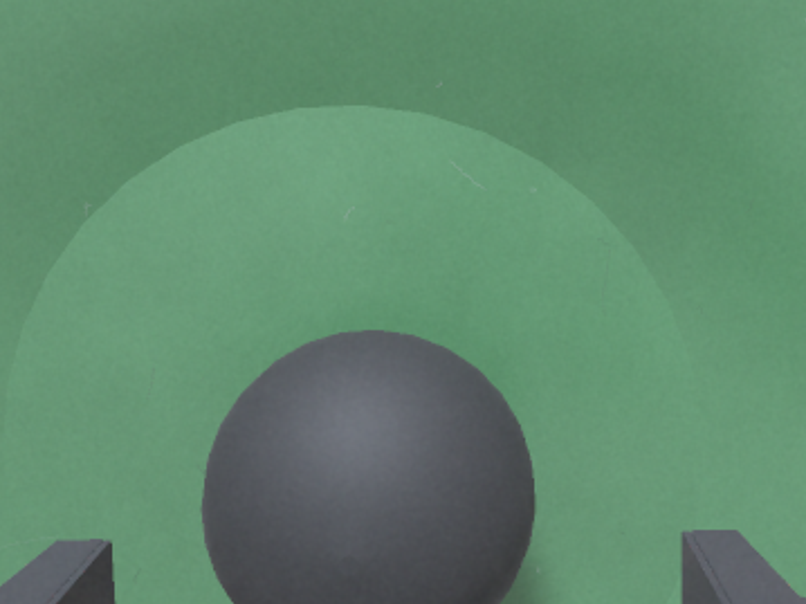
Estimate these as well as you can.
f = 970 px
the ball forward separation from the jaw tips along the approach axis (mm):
8
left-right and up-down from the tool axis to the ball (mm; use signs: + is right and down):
-5, -10
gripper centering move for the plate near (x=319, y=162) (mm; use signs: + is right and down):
-19, -57
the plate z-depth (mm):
191
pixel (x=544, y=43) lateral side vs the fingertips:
right
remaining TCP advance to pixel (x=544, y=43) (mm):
57
